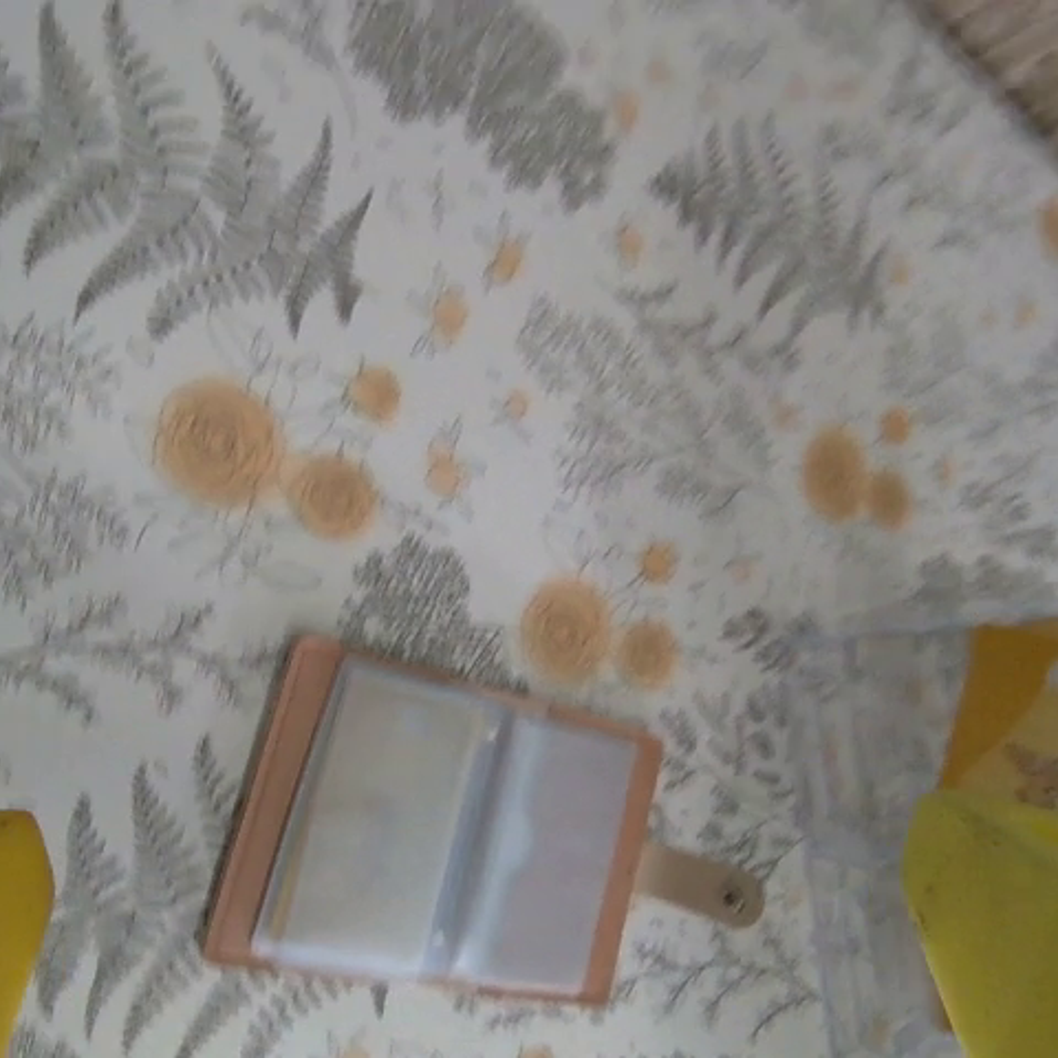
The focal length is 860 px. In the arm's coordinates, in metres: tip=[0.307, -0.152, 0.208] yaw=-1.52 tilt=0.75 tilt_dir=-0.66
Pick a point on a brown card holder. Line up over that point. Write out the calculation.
Brown card holder: at (706, 887)
Spot straight below the gripper: (140, 702)
Error right in the picture ≈ 0.202 m
Error up in the picture ≈ -0.080 m
Picture right, in the arm's axes = (cos(yaw), sin(yaw)) = (cos(-1.52), sin(-1.52)) = (0.051, -0.999)
Picture up, in the arm's axes = (-sin(yaw), cos(yaw)) = (0.999, 0.051)
Move = error right × picture right + error up × picture up = 0.202 × (0.051, -0.999) + (-0.080) × (0.999, 0.051) = (-0.070, -0.206) m
Goal = tip + move = (0.307, -0.152) + (-0.070, -0.206) = (0.237, -0.358) m
Length of the move = √((-0.070)² + (-0.206)²) = 0.218 m
Lined up before moving (within 0.02 m)? 0.218 ≥ 0.02, so no
